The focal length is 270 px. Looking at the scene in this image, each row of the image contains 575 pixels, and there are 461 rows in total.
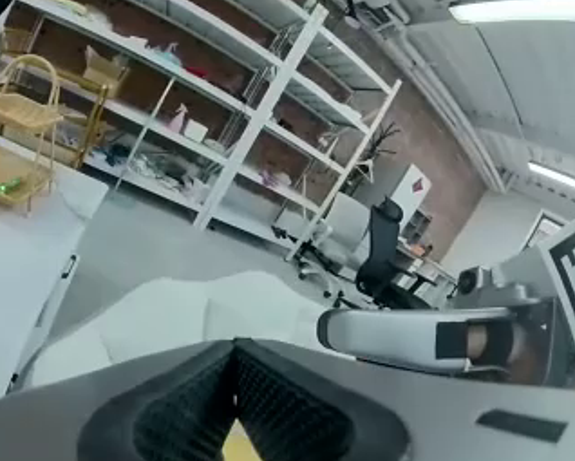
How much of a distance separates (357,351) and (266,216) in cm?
289.2

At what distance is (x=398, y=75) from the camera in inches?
116.12

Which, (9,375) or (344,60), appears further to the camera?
(344,60)

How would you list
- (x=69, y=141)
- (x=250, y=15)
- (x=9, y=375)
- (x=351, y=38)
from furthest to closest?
(x=351, y=38) > (x=250, y=15) > (x=69, y=141) > (x=9, y=375)

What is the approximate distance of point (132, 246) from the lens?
1368 millimetres

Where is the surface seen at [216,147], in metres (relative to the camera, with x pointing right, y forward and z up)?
(-0.555, 2.040, 0.663)

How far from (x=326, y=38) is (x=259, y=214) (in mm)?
1831

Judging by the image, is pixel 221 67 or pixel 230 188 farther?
pixel 230 188

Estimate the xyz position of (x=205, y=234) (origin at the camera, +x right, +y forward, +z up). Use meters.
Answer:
(-0.646, 2.091, -0.036)

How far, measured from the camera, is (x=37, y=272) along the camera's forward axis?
379 millimetres

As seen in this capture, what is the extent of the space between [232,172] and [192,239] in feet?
1.931

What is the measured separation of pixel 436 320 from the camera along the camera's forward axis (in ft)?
0.467

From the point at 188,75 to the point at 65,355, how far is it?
175.3 cm

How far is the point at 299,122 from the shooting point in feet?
8.634

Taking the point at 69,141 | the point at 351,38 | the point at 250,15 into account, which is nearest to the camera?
the point at 69,141

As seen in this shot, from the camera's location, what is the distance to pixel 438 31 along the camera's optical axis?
7.738 feet

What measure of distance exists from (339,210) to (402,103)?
1.721 metres

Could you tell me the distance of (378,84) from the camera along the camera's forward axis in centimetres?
217.6

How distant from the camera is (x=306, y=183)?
2977 mm

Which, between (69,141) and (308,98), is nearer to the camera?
(69,141)

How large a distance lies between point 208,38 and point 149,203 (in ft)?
4.944

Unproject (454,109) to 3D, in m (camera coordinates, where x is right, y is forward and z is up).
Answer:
(2.086, 2.993, 1.392)

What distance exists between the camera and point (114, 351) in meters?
0.391
